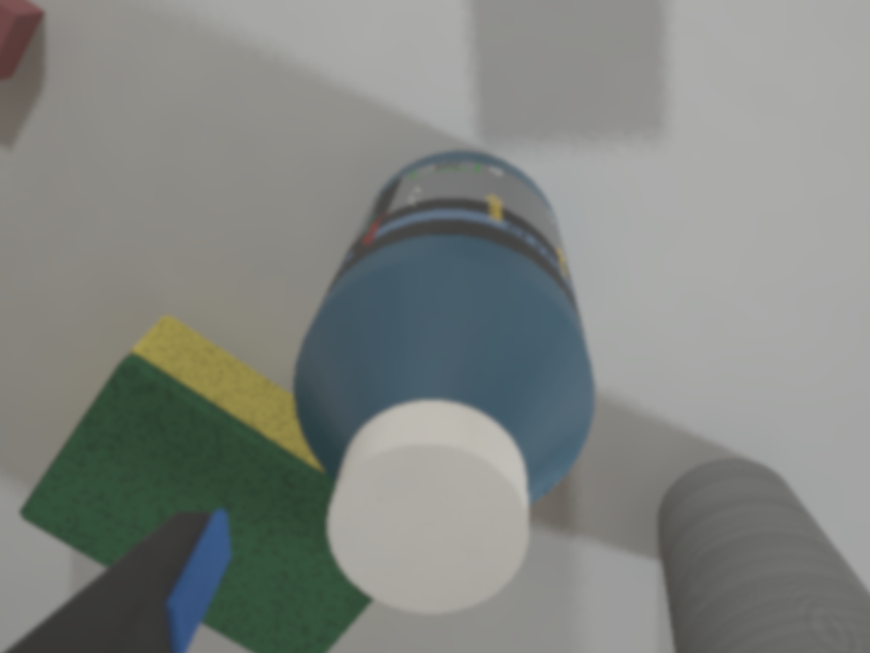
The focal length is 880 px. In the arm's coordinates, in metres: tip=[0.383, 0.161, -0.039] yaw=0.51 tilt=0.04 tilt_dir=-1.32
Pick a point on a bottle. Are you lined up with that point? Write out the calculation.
Bottle: pixel (445, 382)
Going straight down, the gripper lands at: (543, 414)
Error right in the image ~ -0.017 m
Error up in the image ~ 0.009 m
Image right, in the arm's axes = (cos(yaw), sin(yaw)) = (cos(0.51), sin(0.51)) = (0.873, 0.488)
Image up, in the arm's axes = (-sin(yaw), cos(yaw)) = (-0.488, 0.873)
Move = error right * image right + error up * image up = -0.017 * (0.873, 0.488) + 0.009 * (-0.488, 0.873) = (-0.019, 0.000) m
Goal = tip + move = (0.383, 0.161) + (-0.019, 0.000) = (0.364, 0.161) m
Length of the move = sqrt((-0.019)**2 + 0.000**2) = 0.019 m
Lined up (within 0.02 m)? 0.019 < 0.02, so yes
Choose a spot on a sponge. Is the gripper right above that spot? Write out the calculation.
Sponge: pixel (207, 457)
Going straight down, the gripper lands at: (543, 414)
Error right in the image ~ -0.089 m
Error up in the image ~ -0.057 m
Image right, in the arm's axes = (cos(yaw), sin(yaw)) = (cos(0.51), sin(0.51)) = (0.873, 0.488)
Image up, in the arm's axes = (-sin(yaw), cos(yaw)) = (-0.488, 0.873)
Move = error right * image right + error up * image up = -0.089 * (0.873, 0.488) + (-0.057) * (-0.488, 0.873) = (-0.050, -0.093) m
Goal = tip + move = (0.383, 0.161) + (-0.050, -0.093) = (0.333, 0.068) m
Length of the move = sqrt((-0.050)**2 + (-0.093)**2) = 0.106 m
Lined up (within 0.02 m)? 0.106 >= 0.02, so no
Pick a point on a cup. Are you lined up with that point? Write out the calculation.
Cup: pixel (782, 622)
Going straight down, the gripper lands at: (543, 414)
Error right in the image ~ 0.058 m
Error up in the image ~ -0.070 m
Image right, in the arm's axes = (cos(yaw), sin(yaw)) = (cos(0.51), sin(0.51)) = (0.873, 0.488)
Image up, in the arm's axes = (-sin(yaw), cos(yaw)) = (-0.488, 0.873)
Move = error right * image right + error up * image up = 0.058 * (0.873, 0.488) + (-0.070) * (-0.488, 0.873) = (0.085, -0.033) m
Goal = tip + move = (0.383, 0.161) + (0.085, -0.033) = (0.468, 0.128) m
Length of the move = sqrt(0.085**2 + (-0.033)**2) = 0.091 m
Lined up (within 0.02 m)? 0.091 >= 0.02, so no
